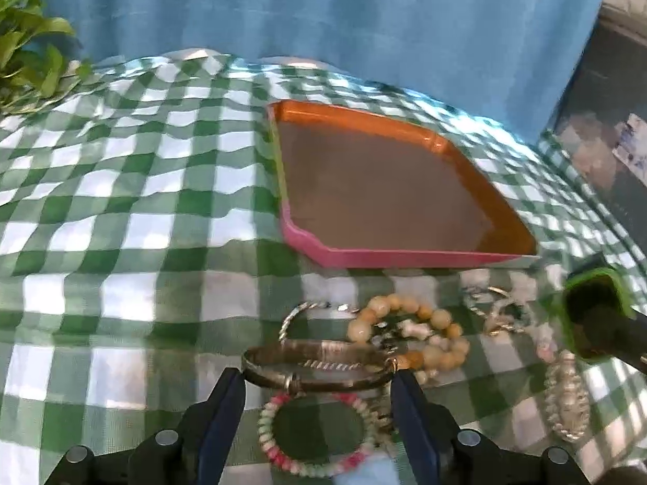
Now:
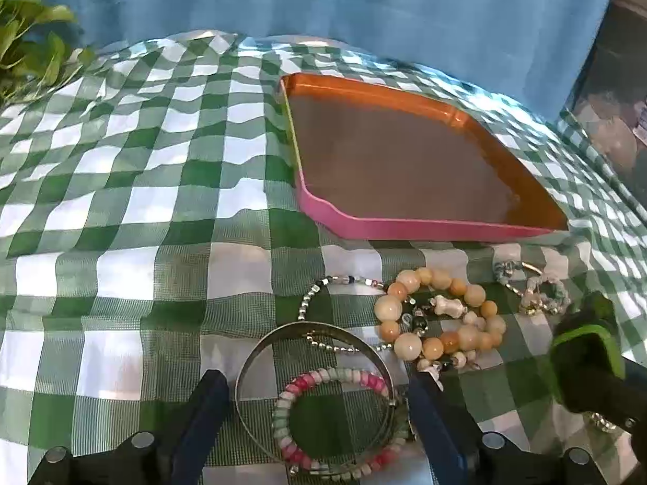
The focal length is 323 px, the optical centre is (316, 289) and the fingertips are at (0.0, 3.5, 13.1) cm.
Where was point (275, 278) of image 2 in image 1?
[260, 304]
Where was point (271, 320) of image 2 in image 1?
[257, 341]
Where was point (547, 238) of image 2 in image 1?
[516, 262]
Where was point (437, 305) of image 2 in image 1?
[404, 329]
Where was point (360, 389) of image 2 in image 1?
[333, 401]
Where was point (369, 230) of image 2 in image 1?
[346, 260]
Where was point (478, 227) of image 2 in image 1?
[448, 255]
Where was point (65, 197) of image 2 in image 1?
[66, 219]
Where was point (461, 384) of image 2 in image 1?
[426, 396]
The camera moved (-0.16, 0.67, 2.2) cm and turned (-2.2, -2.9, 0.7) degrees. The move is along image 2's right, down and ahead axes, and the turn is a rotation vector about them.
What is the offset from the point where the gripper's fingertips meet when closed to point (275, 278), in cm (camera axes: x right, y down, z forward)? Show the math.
In image 1: (260, 304)
Lens distortion: small
With the camera's turn undone = (260, 304) rotated by (2.2, 2.9, -0.7) degrees = (277, 292)
Disparity in y = 292 - 278 = 14 px
Pixels from centre = 292 - 289 = 3 px
Depth = (focal length * move down - pixels from centre * move ahead) / disparity = (323 * 0.67 - 3 * 2.2) / 14 = (216.41 - 6.6) / 14 = 209.81 / 14 = 15.0 cm
Right of the camera = (x - centre x) * depth / focal length = (275 - 316) * 15.0 / 323 = -1.9 cm
Down from the camera = (y - centre y) * depth / focal length = (278 - 289) * 15.0 / 323 = -0.5 cm
From the fingertips = (right, down, depth) - fingertips = (-1.9, -0.5, 15.0) - (0.0, 3.5, 13.1) = (-1.9, -4.0, 1.9) cm
Is that point where the fingertips would close? no
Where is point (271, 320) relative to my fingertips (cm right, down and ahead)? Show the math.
In image 1: (257, 341)
Lens distortion: small
With the camera's turn undone = (257, 341) rotated by (2.2, 2.9, -0.7) degrees = (275, 329)
Disparity in y = 329 - 320 = 9 px, too small to triangulate
Depth ≈ 14.3 cm
Right of the camera = (x - centre x) * depth / focal length = (271 - 316) * 14.3 / 323 = -2.0 cm
Down from the camera = (y - centre y) * depth / focal length = (320 - 289) * 14.3 / 323 = 1.4 cm
From the fingertips = (right, down, depth) - fingertips = (-2.0, 1.4, 14.3) - (0.0, 3.5, 13.1) = (-2.0, -2.1, 1.2) cm
Is that point where the fingertips would close? no
